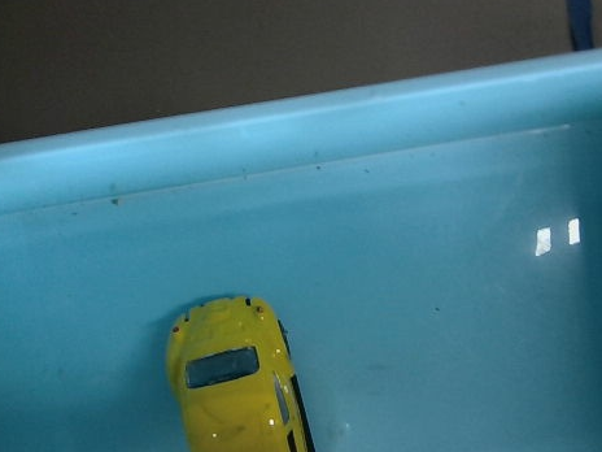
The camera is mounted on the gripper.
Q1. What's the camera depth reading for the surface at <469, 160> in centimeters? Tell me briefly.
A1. Around 24.3 cm.

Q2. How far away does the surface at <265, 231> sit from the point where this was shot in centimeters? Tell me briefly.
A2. It's about 24.4 cm away.

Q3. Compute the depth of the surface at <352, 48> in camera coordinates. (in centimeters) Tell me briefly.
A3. Its depth is about 24.3 cm.

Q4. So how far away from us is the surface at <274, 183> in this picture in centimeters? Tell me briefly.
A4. It's roughly 24.3 cm from the lens.

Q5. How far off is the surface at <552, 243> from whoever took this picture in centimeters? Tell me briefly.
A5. The camera is 24.6 cm from the surface at <552, 243>.

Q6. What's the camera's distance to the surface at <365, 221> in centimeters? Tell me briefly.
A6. The camera is 24.4 cm from the surface at <365, 221>.

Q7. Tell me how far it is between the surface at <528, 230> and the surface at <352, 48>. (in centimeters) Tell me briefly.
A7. Just about 10.3 cm.

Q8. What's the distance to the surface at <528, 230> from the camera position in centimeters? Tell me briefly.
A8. It's 24.5 cm away.

